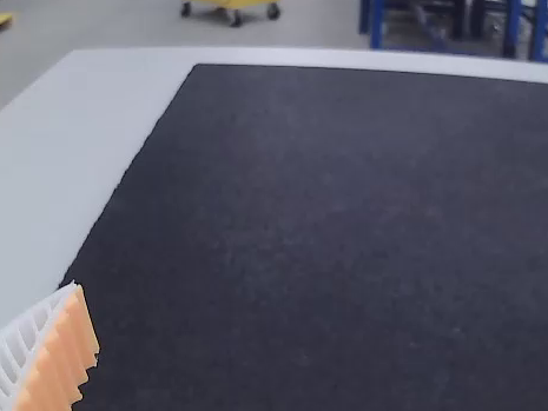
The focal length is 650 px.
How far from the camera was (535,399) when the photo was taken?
0.355m

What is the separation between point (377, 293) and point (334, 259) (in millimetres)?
52

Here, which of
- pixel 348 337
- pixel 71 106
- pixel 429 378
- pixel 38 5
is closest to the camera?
pixel 429 378

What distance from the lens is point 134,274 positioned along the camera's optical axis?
18.76 inches

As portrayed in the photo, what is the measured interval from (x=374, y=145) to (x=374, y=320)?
29.8 cm

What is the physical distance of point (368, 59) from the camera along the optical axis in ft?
3.295

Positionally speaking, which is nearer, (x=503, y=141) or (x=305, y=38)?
(x=503, y=141)

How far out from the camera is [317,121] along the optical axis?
0.746 metres

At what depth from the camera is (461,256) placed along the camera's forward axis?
50.1 cm

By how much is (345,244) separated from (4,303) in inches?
10.99

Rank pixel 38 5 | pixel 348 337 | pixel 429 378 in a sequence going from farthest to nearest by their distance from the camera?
pixel 38 5, pixel 348 337, pixel 429 378

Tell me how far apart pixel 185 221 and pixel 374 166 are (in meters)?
0.206

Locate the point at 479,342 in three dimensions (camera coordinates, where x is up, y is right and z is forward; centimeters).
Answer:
(-9.2, 13.5, 40.8)

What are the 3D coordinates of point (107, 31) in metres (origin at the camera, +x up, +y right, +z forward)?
(1.239, -1.222, 4.372)

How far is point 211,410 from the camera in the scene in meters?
0.357

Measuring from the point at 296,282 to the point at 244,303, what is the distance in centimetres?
4.4

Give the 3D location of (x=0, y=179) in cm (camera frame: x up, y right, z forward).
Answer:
(2.6, -29.6, 63.3)

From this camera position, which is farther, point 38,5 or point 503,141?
point 38,5

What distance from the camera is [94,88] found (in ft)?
2.912

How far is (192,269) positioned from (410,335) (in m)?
0.170

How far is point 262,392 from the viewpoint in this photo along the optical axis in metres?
0.372

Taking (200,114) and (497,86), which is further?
(497,86)

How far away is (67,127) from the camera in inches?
29.89
